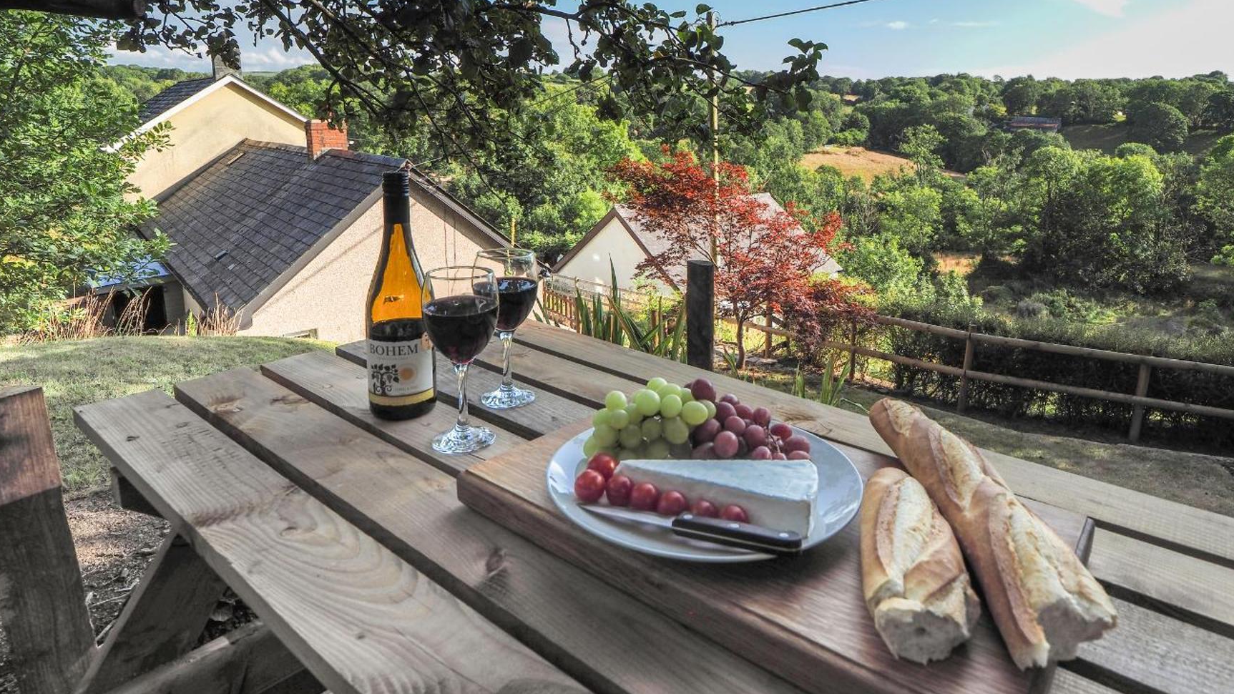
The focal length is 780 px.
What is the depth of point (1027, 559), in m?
0.53
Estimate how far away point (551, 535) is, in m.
0.69
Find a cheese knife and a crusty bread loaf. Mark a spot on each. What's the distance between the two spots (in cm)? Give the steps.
Cheese knife: pixel (708, 530), depth ≈ 60.4 cm
Crusty bread loaf: pixel (1001, 541), depth ≈ 54.8 cm
Offset in the image plane ≈ 20.5 cm
Depth offset = 60.4 − 54.8 = 5.6 cm
Distance = √(offset in the image plane² + depth offset²) = √(20.5² + 5.6²) = 21.3 cm
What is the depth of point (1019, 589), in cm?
52.4
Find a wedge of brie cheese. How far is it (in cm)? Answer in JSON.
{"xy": [740, 486], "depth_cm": 63.2}
